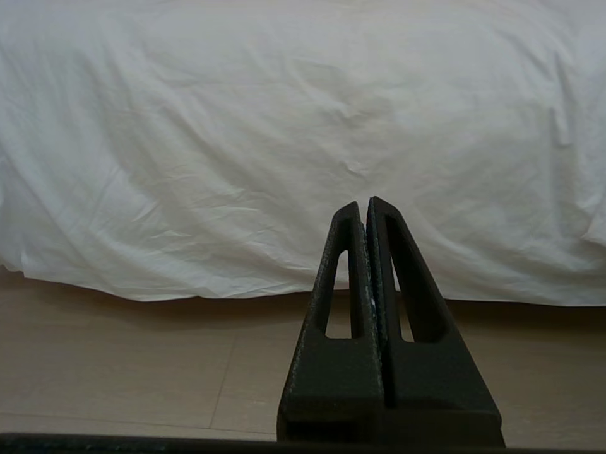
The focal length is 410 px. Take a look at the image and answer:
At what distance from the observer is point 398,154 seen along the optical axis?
1.840ft

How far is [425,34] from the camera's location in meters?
0.555

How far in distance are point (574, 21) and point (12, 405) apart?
115.1 cm

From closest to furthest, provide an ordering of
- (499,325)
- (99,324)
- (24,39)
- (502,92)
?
(502,92), (24,39), (499,325), (99,324)

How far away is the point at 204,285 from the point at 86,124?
0.300 meters

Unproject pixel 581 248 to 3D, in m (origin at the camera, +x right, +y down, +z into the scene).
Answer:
(0.405, 0.031, 0.568)

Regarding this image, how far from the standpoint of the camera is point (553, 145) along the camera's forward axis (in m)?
0.532

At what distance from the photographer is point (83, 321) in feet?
3.055

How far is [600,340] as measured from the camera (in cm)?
79.3

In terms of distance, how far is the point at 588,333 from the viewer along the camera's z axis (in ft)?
2.642

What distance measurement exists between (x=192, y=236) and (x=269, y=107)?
23.6cm

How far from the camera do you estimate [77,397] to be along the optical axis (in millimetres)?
808

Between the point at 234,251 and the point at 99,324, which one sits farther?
the point at 99,324

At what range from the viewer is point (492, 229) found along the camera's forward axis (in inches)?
23.00

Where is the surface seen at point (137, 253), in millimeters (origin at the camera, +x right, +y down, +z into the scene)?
(-262, 42, 673)

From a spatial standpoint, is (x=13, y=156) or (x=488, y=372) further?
(x=488, y=372)

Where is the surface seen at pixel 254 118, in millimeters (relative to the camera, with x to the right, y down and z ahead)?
(-65, -150, 577)

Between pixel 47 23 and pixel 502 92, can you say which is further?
pixel 47 23

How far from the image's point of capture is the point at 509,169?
54.8cm

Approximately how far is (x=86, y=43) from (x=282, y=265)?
1.398 ft

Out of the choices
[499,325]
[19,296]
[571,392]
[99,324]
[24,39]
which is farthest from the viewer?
[19,296]

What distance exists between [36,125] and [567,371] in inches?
39.56

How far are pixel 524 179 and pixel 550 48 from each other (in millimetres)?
174
